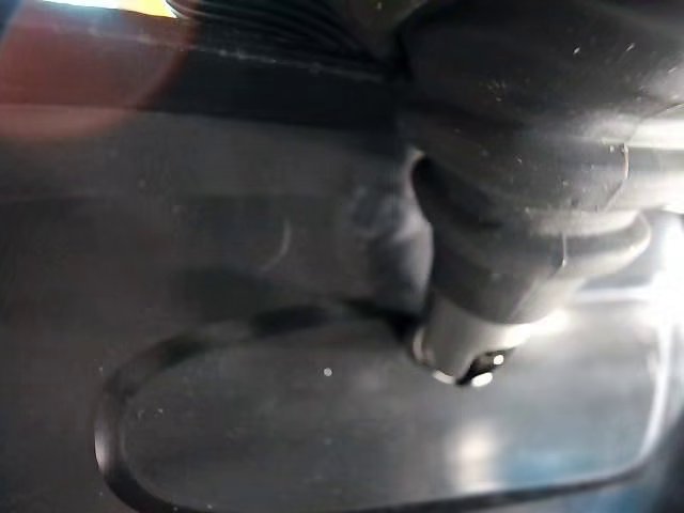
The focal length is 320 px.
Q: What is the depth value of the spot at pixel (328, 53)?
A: 74 millimeters
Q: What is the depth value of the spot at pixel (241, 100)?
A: 78 millimeters
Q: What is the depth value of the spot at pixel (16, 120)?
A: 71 millimeters
